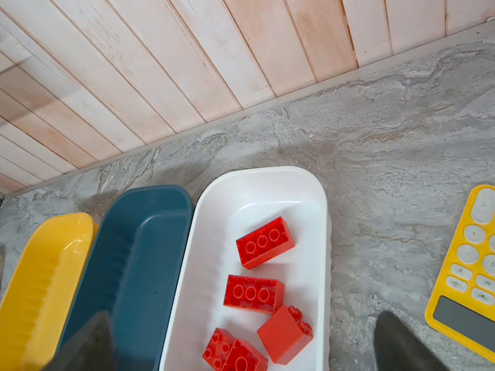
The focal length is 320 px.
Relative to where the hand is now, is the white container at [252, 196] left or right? right
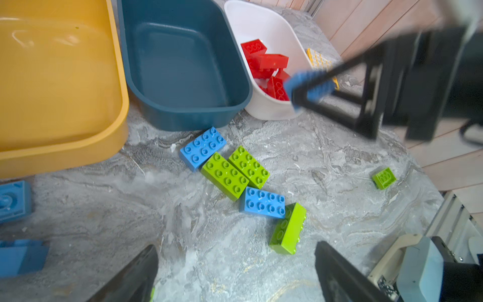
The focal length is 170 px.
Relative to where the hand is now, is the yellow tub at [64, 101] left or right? left
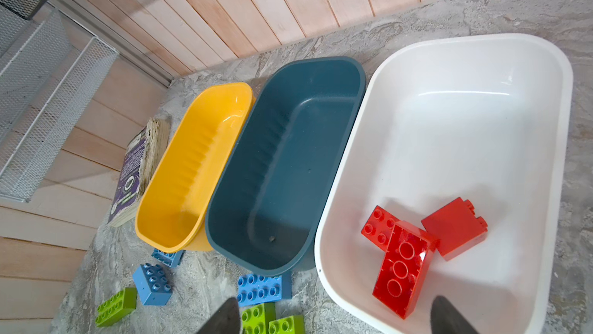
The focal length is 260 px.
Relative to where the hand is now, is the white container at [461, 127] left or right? right
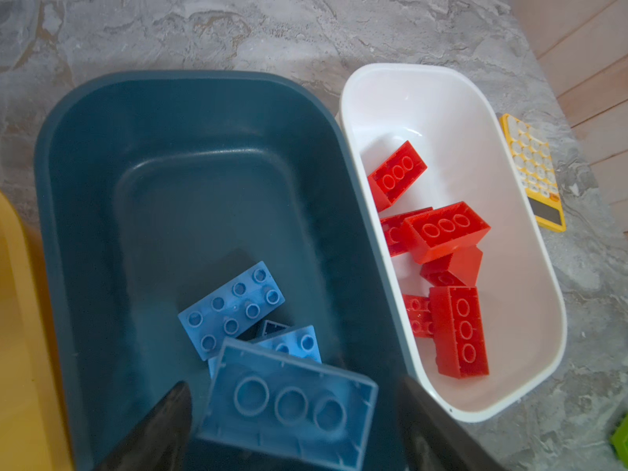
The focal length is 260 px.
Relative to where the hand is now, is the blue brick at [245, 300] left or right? left
